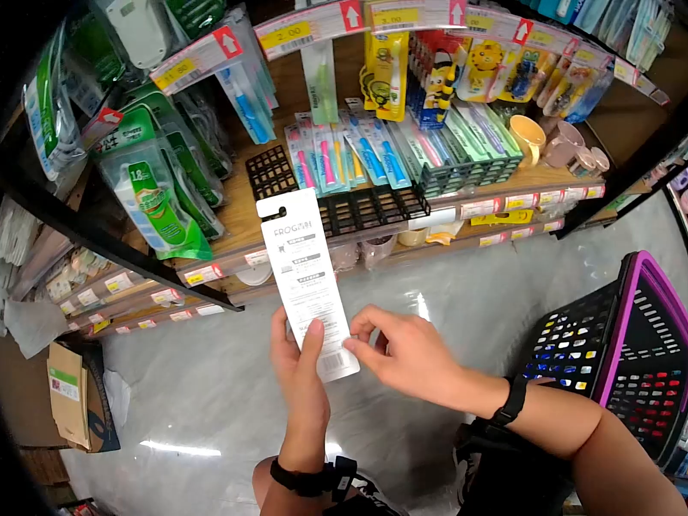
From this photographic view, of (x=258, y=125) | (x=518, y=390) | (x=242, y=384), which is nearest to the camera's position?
(x=518, y=390)

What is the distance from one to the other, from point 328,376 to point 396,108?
16.08 inches

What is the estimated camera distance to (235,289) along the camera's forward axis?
741 mm

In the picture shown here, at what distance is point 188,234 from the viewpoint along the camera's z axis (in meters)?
0.39

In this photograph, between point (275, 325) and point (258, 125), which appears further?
point (258, 125)

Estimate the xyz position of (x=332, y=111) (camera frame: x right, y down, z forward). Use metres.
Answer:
(-0.027, -0.245, 0.399)

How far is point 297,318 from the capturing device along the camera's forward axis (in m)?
0.29

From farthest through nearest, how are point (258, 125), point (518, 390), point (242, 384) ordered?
point (242, 384)
point (258, 125)
point (518, 390)

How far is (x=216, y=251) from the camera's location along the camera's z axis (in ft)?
1.58

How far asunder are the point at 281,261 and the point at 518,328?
818 mm

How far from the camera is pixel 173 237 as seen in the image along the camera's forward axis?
38.5 cm

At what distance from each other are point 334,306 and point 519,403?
0.24m

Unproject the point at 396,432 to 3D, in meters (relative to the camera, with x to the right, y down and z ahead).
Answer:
(0.143, 0.523, 0.659)

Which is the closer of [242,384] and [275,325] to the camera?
[275,325]

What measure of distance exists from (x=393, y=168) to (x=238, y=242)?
1.075 feet

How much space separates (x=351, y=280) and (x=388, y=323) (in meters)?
0.57

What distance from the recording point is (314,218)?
0.28 metres

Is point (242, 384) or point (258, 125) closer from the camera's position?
point (258, 125)

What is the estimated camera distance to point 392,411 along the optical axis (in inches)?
26.42

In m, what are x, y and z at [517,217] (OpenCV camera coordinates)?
(0.542, -0.136, 0.703)

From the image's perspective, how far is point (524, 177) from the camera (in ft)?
1.64

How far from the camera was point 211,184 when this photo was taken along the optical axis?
0.45 meters

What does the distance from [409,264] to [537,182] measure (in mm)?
464
